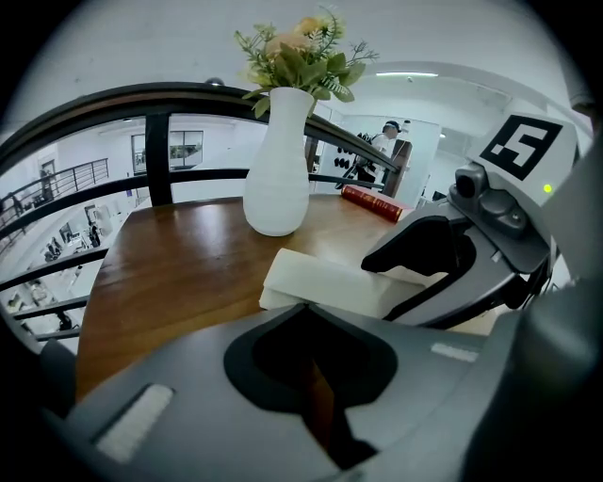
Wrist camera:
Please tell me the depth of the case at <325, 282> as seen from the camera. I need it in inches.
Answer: 4.8
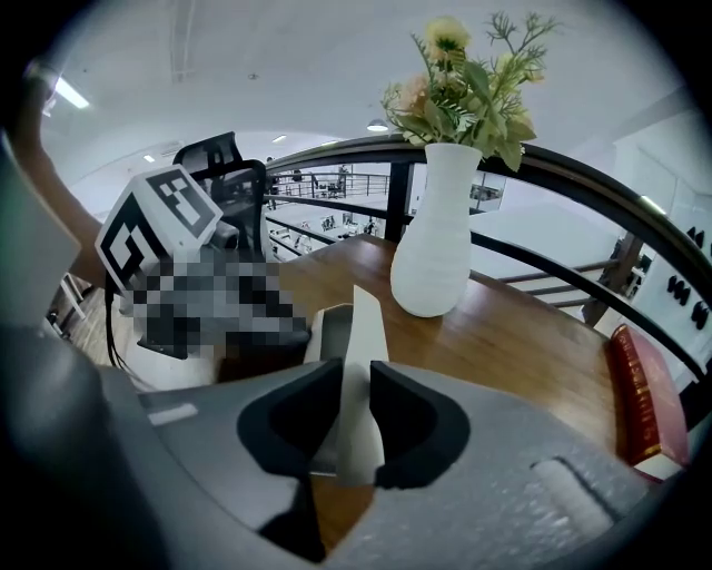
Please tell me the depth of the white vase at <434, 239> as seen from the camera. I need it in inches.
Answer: 6.5
